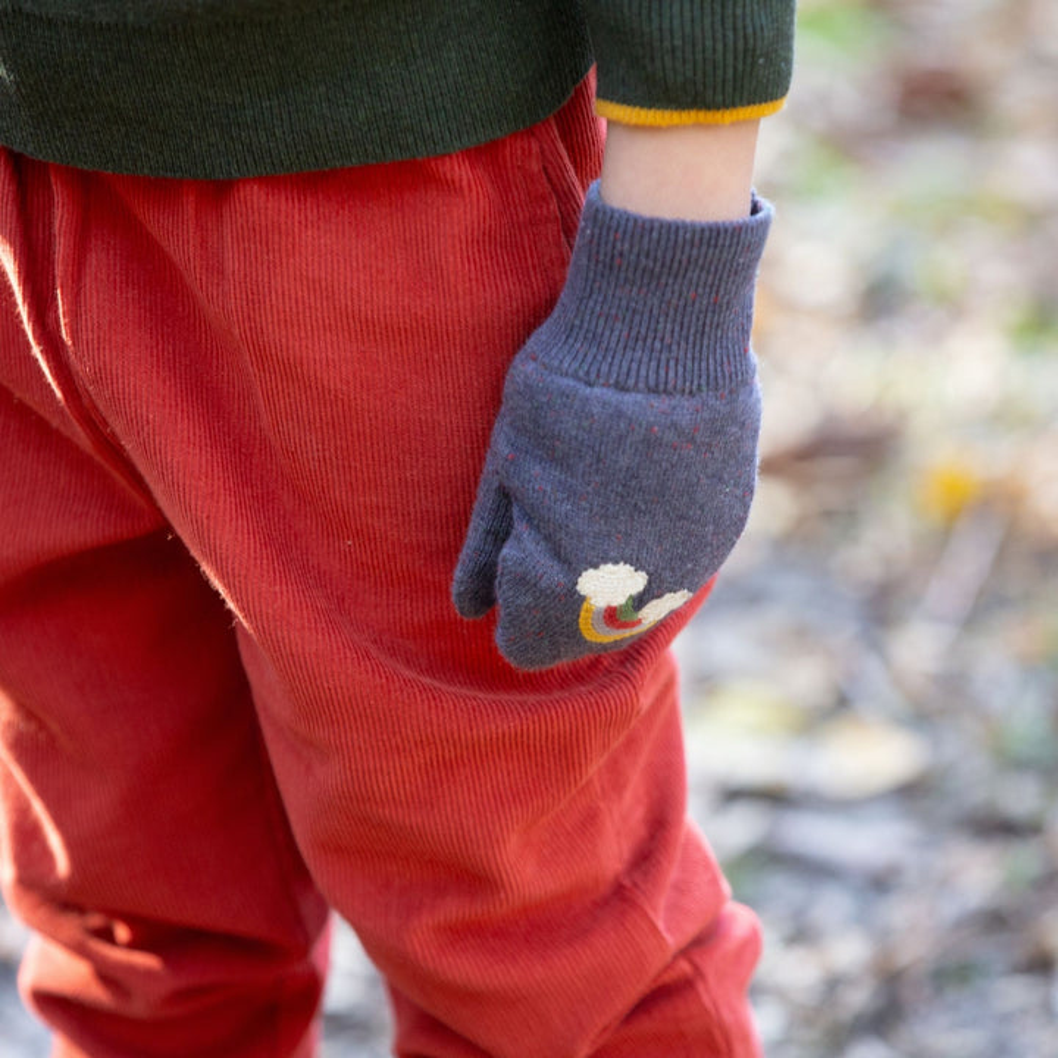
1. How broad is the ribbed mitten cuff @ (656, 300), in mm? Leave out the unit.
70
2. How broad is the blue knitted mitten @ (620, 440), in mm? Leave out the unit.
81
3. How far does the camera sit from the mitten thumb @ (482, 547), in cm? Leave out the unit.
70.9
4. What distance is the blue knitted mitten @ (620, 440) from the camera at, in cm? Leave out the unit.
67.8
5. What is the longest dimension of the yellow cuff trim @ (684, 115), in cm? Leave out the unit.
5.5
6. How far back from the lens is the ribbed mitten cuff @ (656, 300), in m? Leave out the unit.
0.678
